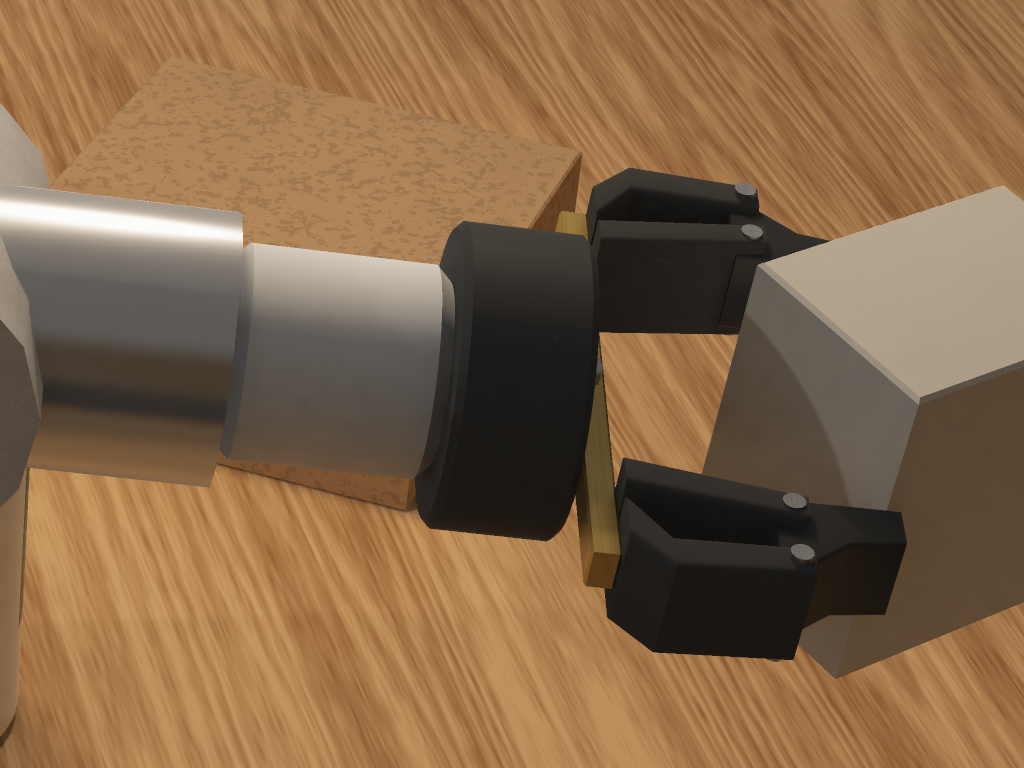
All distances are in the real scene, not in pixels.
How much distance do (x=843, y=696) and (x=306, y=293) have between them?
14.97 inches

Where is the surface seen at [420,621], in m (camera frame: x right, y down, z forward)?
(-0.025, 0.066, 1.127)

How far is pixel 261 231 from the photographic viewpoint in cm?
122.9

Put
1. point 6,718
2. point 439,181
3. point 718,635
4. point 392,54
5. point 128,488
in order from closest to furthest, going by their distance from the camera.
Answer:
point 718,635, point 6,718, point 128,488, point 439,181, point 392,54

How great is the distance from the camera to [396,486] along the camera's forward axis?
1.172 metres

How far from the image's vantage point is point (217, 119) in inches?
50.79

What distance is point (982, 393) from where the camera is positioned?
0.769 metres

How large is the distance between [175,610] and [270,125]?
225mm

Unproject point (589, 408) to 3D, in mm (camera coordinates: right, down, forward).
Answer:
(15, 5, 771)

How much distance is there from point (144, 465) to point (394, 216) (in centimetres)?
47.6

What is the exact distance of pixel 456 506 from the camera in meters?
0.780

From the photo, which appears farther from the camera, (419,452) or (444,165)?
(444,165)

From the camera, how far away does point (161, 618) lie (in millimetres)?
1115

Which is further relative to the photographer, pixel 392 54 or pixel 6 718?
pixel 392 54

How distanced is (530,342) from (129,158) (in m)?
0.511

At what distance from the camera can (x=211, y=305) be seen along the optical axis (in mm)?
764

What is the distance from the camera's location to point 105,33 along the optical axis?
142.7cm
